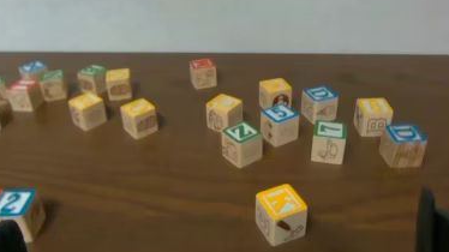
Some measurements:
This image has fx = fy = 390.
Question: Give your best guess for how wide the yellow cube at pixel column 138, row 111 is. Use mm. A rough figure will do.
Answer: 37 mm

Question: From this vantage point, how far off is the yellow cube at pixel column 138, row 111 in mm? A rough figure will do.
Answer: 425 mm

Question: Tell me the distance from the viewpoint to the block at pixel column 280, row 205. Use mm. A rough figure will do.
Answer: 295 mm

